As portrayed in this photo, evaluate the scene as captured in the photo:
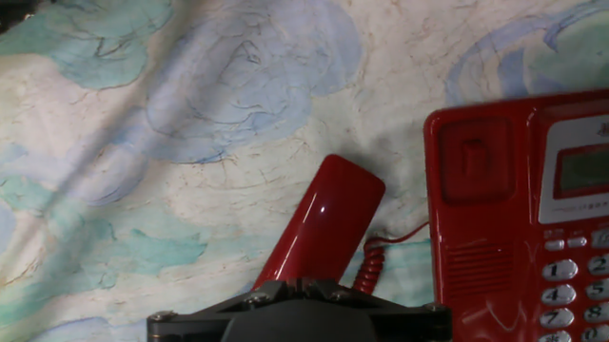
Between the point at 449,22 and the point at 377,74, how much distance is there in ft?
0.197

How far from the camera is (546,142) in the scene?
0.245 meters

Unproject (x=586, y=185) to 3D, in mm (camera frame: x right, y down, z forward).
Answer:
(166, 11, 257)

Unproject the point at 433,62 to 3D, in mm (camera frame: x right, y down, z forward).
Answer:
(86, -72, 295)

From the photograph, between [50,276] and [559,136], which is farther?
[50,276]

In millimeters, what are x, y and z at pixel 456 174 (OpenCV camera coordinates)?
(90, 4, 261)

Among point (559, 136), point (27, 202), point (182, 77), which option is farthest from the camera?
point (27, 202)

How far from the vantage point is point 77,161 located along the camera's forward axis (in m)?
0.286

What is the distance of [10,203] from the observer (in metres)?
0.290

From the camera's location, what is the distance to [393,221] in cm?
30.8

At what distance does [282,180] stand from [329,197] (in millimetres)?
43

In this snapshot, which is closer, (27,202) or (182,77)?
(182,77)

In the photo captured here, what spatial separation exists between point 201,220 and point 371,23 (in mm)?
178

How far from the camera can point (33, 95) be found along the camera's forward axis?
0.282m

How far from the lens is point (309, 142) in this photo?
29.7cm

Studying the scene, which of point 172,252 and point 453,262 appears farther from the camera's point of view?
point 172,252

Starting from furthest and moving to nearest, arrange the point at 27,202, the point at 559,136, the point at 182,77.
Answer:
the point at 27,202
the point at 182,77
the point at 559,136

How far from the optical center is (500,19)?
0.295 meters

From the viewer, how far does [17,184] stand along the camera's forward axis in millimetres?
288

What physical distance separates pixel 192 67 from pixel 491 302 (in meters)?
0.243

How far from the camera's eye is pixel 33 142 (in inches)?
11.25

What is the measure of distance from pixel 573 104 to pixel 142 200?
27.2 centimetres

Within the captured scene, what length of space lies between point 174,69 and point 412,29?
0.521 ft
